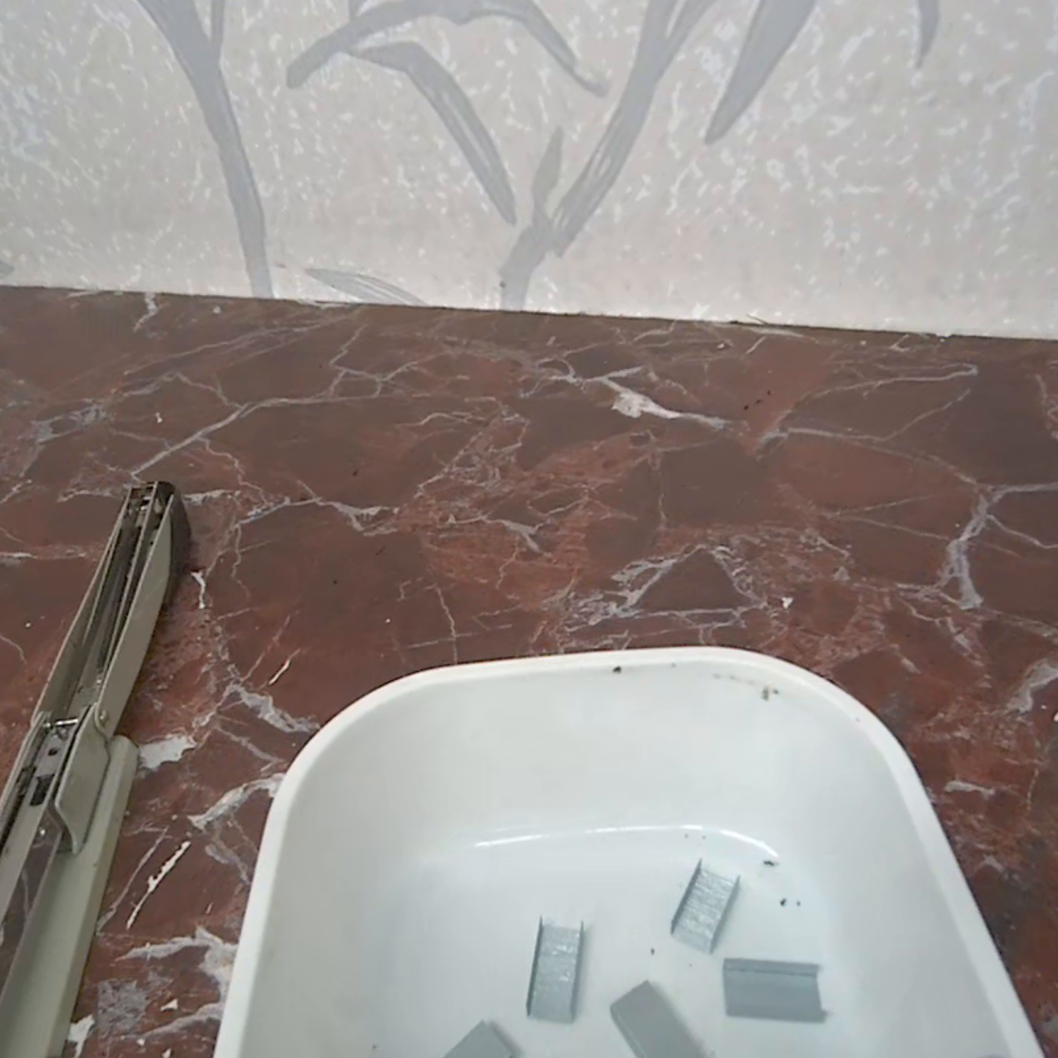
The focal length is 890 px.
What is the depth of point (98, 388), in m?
0.567
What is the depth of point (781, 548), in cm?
39.1
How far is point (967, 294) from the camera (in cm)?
53.9
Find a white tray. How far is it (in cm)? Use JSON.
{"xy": [538, 787], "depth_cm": 28.0}
